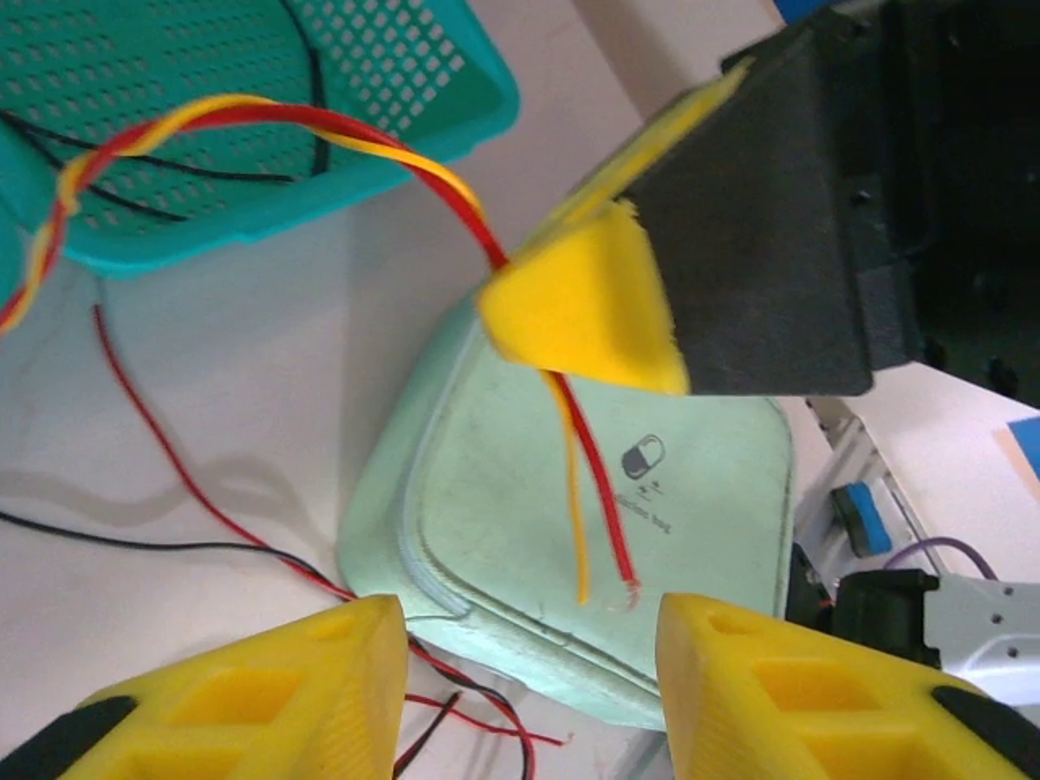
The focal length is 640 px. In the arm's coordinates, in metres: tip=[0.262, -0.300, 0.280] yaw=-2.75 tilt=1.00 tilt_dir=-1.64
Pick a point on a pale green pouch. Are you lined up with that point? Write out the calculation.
Pale green pouch: pixel (488, 535)
Going straight down, the gripper lands at: (209, 650)
Offset right in the image ≈ 0.095 m
Offset up in the image ≈ 0.049 m
Image right, in the arm's axes = (cos(yaw), sin(yaw)) = (cos(-2.75), sin(-2.75)) = (-0.924, -0.382)
Image up, in the arm's axes = (-sin(yaw), cos(yaw)) = (0.382, -0.924)
Move = offset right * image right + offset up * image up = 0.095 * (-0.924, -0.382) + 0.049 * (0.382, -0.924) = (-0.069, -0.082) m
New position = tip + move = (0.262, -0.300) + (-0.069, -0.082) = (0.193, -0.382) m
Distance to move = sqrt((-0.069)^2 + (-0.082)^2) = 0.107 m
Lined up (within 0.02 m)? 0.107 >= 0.02, so no
